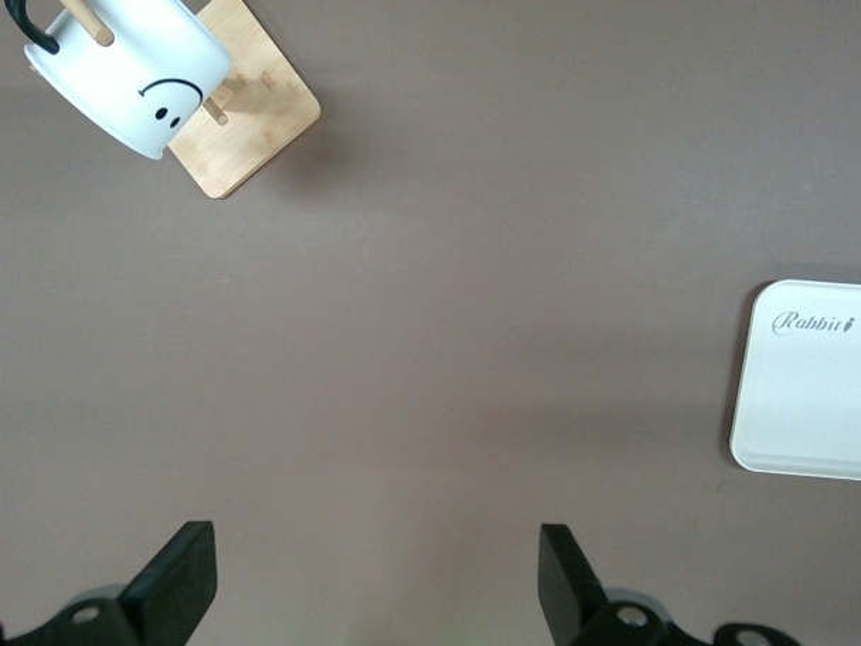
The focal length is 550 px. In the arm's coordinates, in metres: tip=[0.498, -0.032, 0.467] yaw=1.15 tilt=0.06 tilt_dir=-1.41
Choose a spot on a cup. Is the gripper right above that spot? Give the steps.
Cup: at (132, 72)
Going straight down, the gripper lands at: (423, 350)
Offset right in the image ~ -0.164 m
Offset up in the image ~ 0.209 m
Image right, in the arm's axes = (cos(yaw), sin(yaw)) = (cos(1.15), sin(1.15)) = (0.408, 0.913)
Image up, in the arm's axes = (-sin(yaw), cos(yaw)) = (-0.913, 0.408)
Move = offset right * image right + offset up * image up = -0.164 * (0.408, 0.913) + 0.209 * (-0.913, 0.408) = (-0.258, -0.064) m
Goal = tip + move = (0.498, -0.032) + (-0.258, -0.064) = (0.240, -0.096) m
Distance to move = sqrt((-0.258)**2 + (-0.064)**2) = 0.266 m
Lined up (within 0.02 m)? 0.266 >= 0.02, so no
